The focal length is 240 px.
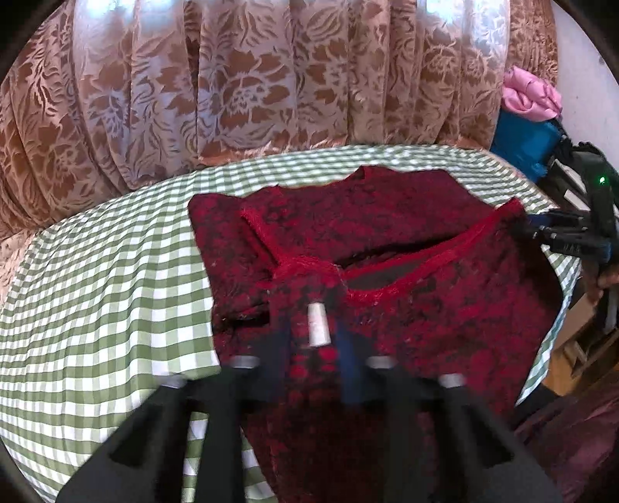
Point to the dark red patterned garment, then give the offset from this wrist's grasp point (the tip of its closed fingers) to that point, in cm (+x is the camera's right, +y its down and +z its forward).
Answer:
[387, 240], offset (7.2, -5.2, 7.9)

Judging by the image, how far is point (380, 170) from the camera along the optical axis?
35.7cm

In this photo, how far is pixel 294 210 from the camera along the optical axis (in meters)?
0.226

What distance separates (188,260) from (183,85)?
333mm

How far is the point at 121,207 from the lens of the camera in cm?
34.4

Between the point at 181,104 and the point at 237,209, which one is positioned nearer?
the point at 237,209

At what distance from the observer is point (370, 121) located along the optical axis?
478 mm

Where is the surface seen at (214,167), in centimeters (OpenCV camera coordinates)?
(-19.8, -19.2, 44.3)

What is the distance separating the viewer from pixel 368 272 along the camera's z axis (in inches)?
7.50

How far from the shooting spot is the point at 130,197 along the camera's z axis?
0.367 metres

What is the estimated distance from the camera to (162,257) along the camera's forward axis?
0.253 meters

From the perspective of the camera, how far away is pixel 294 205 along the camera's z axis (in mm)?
231

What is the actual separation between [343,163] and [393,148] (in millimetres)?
188

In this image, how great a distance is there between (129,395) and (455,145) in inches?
38.45

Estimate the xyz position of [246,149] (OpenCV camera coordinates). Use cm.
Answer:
(-14.8, -25.9, 50.8)

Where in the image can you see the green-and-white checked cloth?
(96, 290)

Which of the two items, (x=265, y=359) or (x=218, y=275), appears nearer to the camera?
(x=265, y=359)

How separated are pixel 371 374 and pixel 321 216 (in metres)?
0.168

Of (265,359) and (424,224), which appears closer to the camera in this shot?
(265,359)
